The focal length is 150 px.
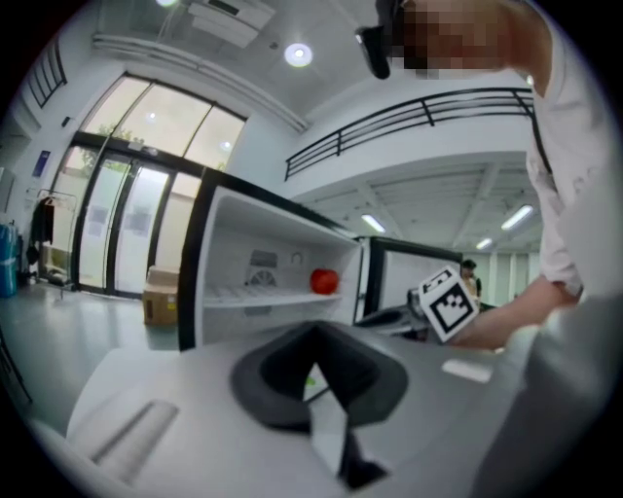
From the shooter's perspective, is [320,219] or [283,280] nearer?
[320,219]

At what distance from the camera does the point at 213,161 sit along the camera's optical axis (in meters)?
2.408

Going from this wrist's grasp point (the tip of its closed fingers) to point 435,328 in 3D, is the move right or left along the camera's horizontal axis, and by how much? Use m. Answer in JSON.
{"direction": "right", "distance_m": 0.145}

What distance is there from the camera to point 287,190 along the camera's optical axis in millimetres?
2880

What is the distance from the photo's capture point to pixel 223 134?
2.447 meters

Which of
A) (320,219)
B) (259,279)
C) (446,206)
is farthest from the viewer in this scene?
(446,206)

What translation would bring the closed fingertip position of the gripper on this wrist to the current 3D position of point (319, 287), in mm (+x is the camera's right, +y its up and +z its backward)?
(11, -51, -269)

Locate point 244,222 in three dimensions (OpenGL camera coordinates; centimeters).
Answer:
(-13.6, 5.2, -27.7)

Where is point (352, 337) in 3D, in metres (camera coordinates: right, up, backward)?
(0.024, -0.053, -0.076)

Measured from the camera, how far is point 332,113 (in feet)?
8.990

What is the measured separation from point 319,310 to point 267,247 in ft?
0.876

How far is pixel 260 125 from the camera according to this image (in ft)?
9.111

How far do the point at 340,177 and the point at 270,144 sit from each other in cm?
225.2

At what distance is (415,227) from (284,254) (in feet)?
14.216

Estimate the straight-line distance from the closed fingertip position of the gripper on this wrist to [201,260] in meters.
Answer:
0.150

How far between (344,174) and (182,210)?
2.859 meters

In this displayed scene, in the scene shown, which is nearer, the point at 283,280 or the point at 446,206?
the point at 283,280

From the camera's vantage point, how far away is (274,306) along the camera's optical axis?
449 mm

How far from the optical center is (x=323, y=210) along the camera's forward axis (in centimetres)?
369.0

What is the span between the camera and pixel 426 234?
12.871 ft

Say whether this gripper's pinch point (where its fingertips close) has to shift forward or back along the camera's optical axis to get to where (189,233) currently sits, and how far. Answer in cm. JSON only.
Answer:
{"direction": "forward", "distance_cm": 2.9}

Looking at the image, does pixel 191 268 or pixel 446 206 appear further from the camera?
pixel 446 206

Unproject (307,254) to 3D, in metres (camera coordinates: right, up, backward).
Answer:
(-0.020, -0.024, -0.539)

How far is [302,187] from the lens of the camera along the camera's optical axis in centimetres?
255.1

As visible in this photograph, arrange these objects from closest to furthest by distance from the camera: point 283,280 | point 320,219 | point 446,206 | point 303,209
point 303,209, point 320,219, point 283,280, point 446,206

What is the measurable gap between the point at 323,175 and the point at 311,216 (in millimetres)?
2269

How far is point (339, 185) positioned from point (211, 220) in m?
2.197
